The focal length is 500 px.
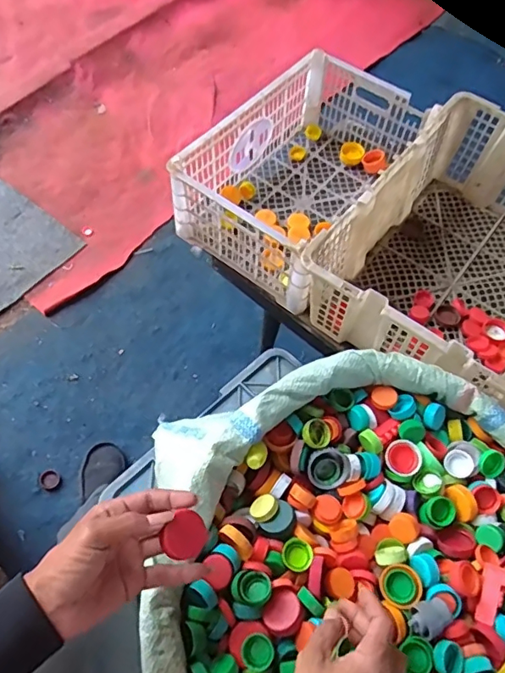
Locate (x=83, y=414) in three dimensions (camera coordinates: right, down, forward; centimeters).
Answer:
(-41.0, 19.0, 122.3)

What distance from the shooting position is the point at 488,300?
84.5cm

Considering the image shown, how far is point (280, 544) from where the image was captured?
52.5 centimetres

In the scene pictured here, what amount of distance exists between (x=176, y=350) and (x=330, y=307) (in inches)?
26.98

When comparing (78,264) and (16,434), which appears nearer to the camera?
(16,434)

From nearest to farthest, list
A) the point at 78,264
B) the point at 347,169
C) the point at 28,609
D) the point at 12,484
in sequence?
1. the point at 28,609
2. the point at 347,169
3. the point at 12,484
4. the point at 78,264

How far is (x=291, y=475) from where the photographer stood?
1.869 ft

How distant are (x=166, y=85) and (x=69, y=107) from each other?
1.124 ft

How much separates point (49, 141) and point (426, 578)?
1.70 metres

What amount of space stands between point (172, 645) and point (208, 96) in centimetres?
171.7

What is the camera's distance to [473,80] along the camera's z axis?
1.89 m

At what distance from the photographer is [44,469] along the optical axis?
1.16m

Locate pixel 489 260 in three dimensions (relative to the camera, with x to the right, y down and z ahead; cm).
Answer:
(42.1, -13.5, 89.6)

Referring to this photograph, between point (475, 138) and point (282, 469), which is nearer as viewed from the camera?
point (282, 469)

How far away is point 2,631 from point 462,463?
1.568 feet

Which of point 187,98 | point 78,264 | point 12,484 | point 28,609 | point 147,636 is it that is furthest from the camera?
point 187,98

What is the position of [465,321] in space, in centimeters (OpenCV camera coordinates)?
(34.5, -2.4, 81.6)

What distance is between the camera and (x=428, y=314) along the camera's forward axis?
81.8 centimetres

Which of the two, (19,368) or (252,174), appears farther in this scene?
(19,368)

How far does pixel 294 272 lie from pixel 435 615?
467 millimetres

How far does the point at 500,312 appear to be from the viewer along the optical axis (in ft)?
2.75

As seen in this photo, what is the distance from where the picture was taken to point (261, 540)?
52.2cm

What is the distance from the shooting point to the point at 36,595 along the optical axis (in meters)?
0.37
